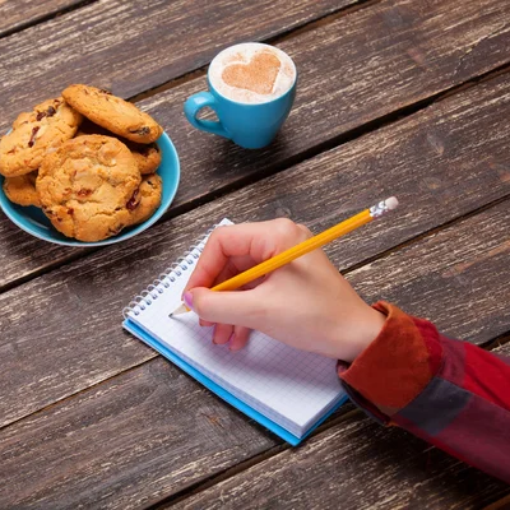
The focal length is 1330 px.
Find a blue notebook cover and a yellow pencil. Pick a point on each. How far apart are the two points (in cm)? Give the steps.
Blue notebook cover: pixel (222, 390), depth ≈ 87.2 cm
Yellow pencil: pixel (301, 250), depth ≈ 81.7 cm
Offset in the image plane ≈ 10.4 cm
Depth offset = 87.2 - 81.7 = 5.5 cm
Total distance = √(offset in the image plane² + depth offset²) = √(10.4² + 5.5²) = 11.8 cm
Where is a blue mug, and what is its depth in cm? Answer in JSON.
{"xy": [239, 112], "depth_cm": 93.5}
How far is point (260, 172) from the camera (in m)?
0.975
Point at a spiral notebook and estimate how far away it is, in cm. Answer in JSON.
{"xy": [244, 370], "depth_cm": 87.0}
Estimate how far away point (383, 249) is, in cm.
92.8
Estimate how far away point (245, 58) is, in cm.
95.7
